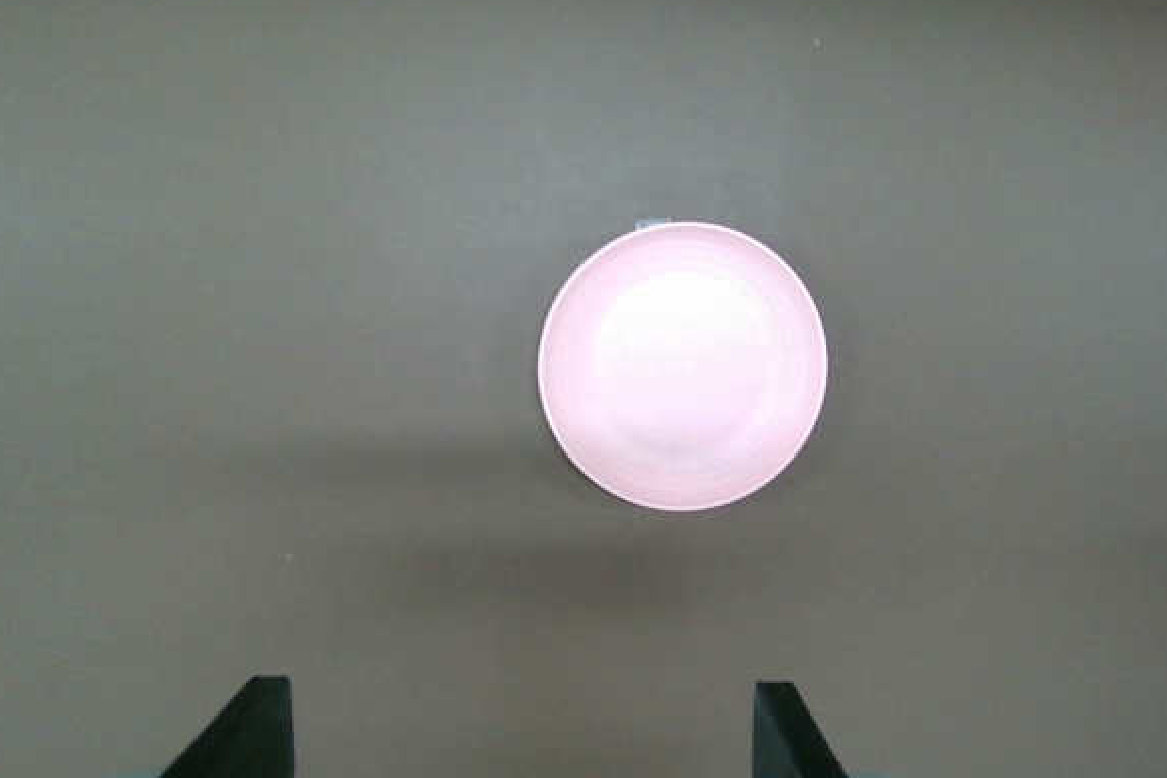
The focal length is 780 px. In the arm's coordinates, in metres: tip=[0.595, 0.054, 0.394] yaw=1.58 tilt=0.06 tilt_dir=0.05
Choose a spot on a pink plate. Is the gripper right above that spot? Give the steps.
Pink plate: at (682, 363)
Spot straight below the gripper: (558, 411)
Offset right in the picture ≈ 0.086 m
Offset up in the picture ≈ 0.030 m
Picture right, in the arm's axes = (cos(yaw), sin(yaw)) = (cos(1.58), sin(1.58)) = (-0.009, 1.000)
Picture up, in the arm's axes = (-sin(yaw), cos(yaw)) = (-1.000, -0.009)
Move = offset right × picture right + offset up × picture up = 0.086 × (-0.009, 1.000) + 0.030 × (-1.000, -0.009) = (-0.031, 0.086) m
Target = tip + move = (0.595, 0.054) + (-0.031, 0.086) = (0.564, 0.140) m
Distance to move = √((-0.031)² + 0.086²) = 0.091 m
Lined up (within 0.02 m)? 0.091 ≥ 0.02, so no
